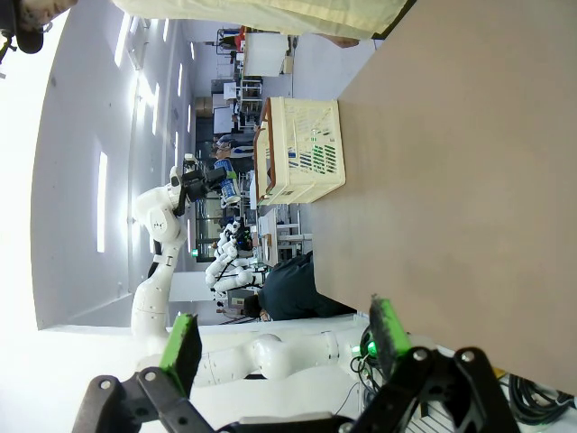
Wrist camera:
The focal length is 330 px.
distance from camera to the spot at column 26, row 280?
about 169.7 cm
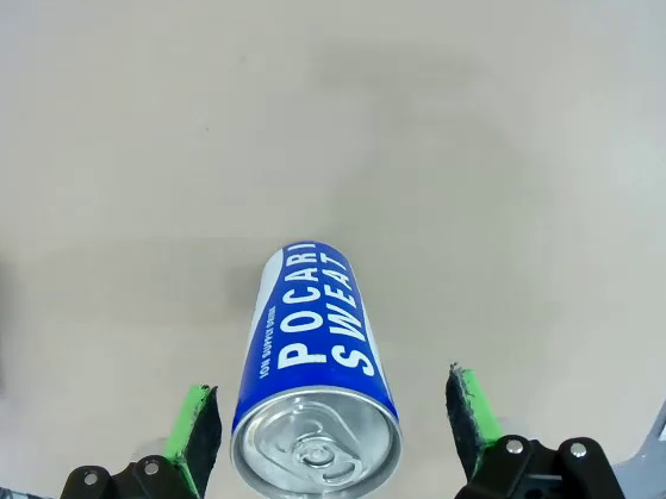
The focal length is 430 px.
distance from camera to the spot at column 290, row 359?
about 12.6 cm
